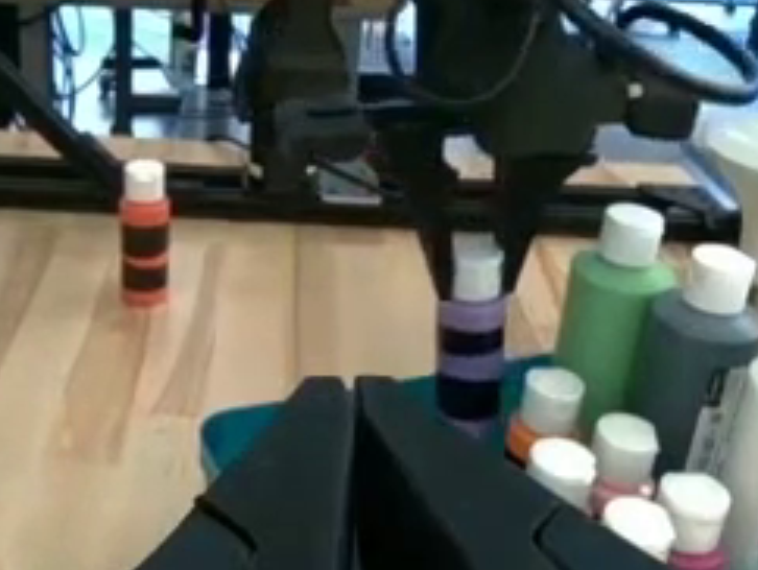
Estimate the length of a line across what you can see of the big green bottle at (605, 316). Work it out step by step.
Actual size: about 3.9 cm
Edges: (564, 299), (643, 331)
Size in the image = sqrt((643 - 564)^2 + (331 - 299)^2) = 85 px
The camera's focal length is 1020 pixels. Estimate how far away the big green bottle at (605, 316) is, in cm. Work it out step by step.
Distance from the camera = focal length * actual size / size in the image = 1020 * 3.9 / 85 = 46.8 cm
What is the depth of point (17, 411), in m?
0.595
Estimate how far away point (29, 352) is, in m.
0.652
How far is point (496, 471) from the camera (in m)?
0.080
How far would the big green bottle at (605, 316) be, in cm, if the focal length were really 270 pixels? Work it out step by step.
Distance from the camera = focal length * actual size / size in the image = 270 * 3.9 / 85 = 12.4 cm
